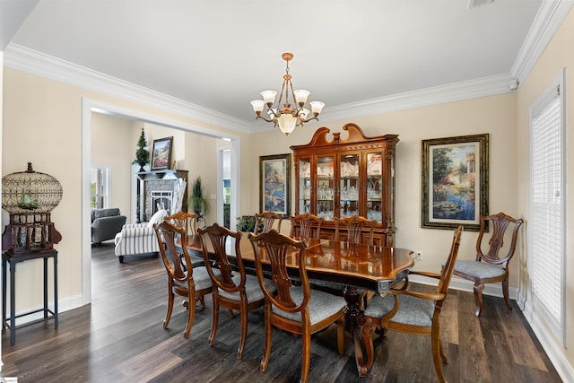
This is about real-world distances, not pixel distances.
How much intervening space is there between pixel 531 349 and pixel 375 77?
304cm

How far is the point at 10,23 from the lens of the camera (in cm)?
181

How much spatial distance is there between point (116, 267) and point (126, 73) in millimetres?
3287

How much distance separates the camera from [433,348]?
6.29ft

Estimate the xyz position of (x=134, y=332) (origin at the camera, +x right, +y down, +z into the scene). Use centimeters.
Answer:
(-141, 130, 264)

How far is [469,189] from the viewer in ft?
12.1

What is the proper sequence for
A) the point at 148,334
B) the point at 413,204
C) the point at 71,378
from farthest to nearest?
the point at 413,204
the point at 148,334
the point at 71,378

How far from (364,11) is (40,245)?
3.61m

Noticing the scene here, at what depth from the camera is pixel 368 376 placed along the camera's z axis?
6.57 ft

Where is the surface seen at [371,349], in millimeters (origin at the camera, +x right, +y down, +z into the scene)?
(604, 1125, 2033)

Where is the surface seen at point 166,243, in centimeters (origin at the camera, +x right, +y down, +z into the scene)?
(-110, 47, 260)

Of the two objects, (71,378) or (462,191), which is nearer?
(71,378)

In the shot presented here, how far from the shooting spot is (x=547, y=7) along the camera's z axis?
6.90 feet

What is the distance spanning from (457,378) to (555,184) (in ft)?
5.77

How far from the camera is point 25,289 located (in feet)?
9.42

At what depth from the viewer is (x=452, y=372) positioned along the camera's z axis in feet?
6.72

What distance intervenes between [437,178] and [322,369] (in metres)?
2.91

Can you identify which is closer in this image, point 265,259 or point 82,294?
point 265,259

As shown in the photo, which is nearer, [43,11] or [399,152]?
[43,11]

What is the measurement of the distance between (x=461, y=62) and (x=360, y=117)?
63.7 inches

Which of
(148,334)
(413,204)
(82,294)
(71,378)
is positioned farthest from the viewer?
(413,204)

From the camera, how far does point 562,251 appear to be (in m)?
2.11

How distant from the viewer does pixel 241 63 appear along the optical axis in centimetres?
306
